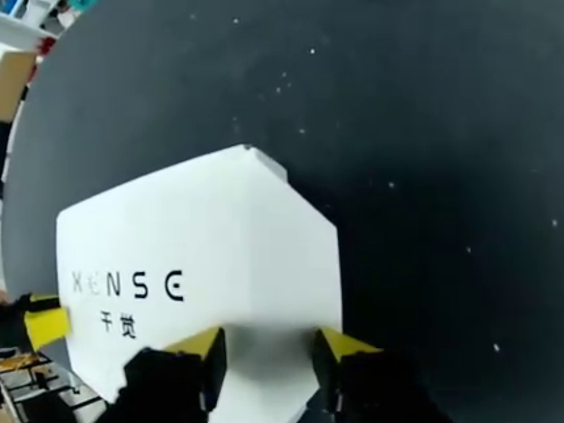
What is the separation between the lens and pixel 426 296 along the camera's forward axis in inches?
4.67

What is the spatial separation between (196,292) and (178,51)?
0.206 m

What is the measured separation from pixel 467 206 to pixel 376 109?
71 mm

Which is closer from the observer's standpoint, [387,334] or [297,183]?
[387,334]

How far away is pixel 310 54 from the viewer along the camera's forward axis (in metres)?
0.157

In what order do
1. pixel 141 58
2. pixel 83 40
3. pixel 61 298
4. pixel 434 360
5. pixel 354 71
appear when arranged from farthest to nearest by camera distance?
pixel 83 40 → pixel 141 58 → pixel 61 298 → pixel 354 71 → pixel 434 360

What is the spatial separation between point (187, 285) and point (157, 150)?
121mm

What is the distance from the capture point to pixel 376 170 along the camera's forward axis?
5.34 inches

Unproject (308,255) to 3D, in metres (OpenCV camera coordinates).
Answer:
(0.011, 0.019, 0.117)

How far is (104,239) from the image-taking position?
0.153 m

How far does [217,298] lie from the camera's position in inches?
4.68

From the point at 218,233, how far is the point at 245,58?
131 millimetres

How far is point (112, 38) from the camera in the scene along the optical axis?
268 mm

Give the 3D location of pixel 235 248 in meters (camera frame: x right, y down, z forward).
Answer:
(-0.020, 0.016, 0.118)

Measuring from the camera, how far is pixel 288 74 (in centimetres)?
16.1

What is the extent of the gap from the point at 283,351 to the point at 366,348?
41mm

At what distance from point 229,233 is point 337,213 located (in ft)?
0.185

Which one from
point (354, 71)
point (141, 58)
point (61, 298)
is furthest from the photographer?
point (141, 58)

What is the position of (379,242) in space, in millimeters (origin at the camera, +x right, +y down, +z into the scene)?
(49, 15, 131)

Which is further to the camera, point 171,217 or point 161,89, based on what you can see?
point 161,89

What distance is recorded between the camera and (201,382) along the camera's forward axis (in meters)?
0.067

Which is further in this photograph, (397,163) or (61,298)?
(61,298)

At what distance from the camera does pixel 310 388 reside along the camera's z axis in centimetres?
11.0
